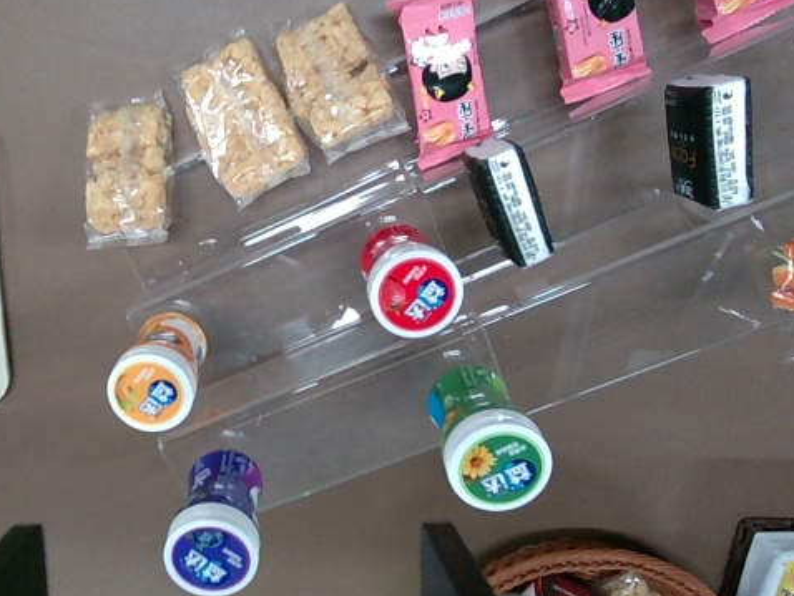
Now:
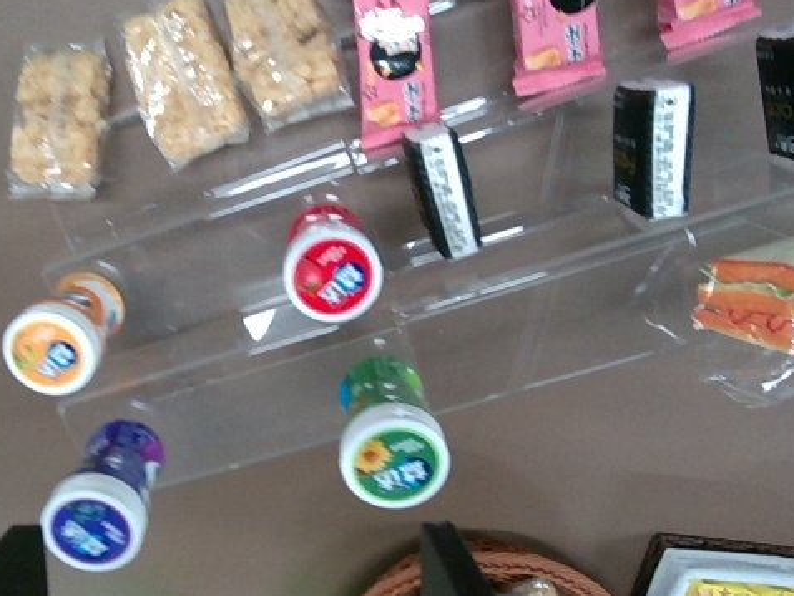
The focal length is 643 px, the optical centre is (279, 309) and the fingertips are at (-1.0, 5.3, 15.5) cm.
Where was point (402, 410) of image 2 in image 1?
[501, 415]
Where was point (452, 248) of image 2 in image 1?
[525, 255]
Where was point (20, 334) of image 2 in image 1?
[123, 377]
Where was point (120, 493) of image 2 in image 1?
[235, 519]
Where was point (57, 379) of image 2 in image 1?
[158, 416]
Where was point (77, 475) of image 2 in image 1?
[192, 506]
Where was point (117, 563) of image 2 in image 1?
[236, 587]
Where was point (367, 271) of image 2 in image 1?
[449, 285]
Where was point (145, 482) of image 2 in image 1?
[252, 507]
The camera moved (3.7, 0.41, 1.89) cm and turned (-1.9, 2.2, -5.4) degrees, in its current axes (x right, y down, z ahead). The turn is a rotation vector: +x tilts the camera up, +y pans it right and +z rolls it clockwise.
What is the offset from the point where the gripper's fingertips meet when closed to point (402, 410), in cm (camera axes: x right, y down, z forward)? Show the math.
In image 1: (501, 415)
Lens distortion: small
With the camera's turn undone = (501, 415) rotated by (1.9, -2.2, 5.4) degrees = (463, 411)
Shift in x = 463 − 402 = 61 px
Pixels from centre = 463 − 279 = 184 px
Depth = (focal length × move right − pixels from centre × move ahead) / shift = (643 × 3.7 − 184 × 1.89) / 61 = (2379.1 − 347.76) / 61 = 2031.34 / 61 = 33.3 cm
Right of the camera = (x − centre x) × depth / focal length = (402 − 279) × 33.3 / 643 = 6.4 cm
Down from the camera = (y − centre y) × depth / focal length = (410 − 309) × 33.3 / 643 = 5.2 cm
Offset = (right, down, depth) − fingertips = (6.4, 5.2, 33.3) − (-1.0, 5.3, 15.5) = (7.4, -0.1, 17.8) cm
Between the fingers? no
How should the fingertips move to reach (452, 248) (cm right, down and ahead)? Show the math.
In image 1: (525, 255)
Lens distortion: small
With the camera's turn undone = (525, 255) rotated by (1.9, -2.2, 5.4) degrees = (503, 256)
Shift in x = 503 − 452 = 51 px
Pixels from centre = 503 − 279 = 224 px
Depth = (focal length × move right − pixels from centre × move ahead) / shift = (643 × 3.7 − 224 × 1.89) / 51 = (2379.1 − 423.36) / 51 = 1955.74 / 51 = 38.3 cm
Right of the camera = (x − centre x) × depth / focal length = (452 − 279) × 38.3 / 643 = 10.3 cm
Down from the camera = (y − centre y) × depth / focal length = (248 − 309) × 38.3 / 643 = -3.6 cm
Offset = (right, down, depth) − fingertips = (10.3, -3.6, 38.3) − (-1.0, 5.3, 15.5) = (11.3, -8.9, 22.8) cm
Between the fingers? no
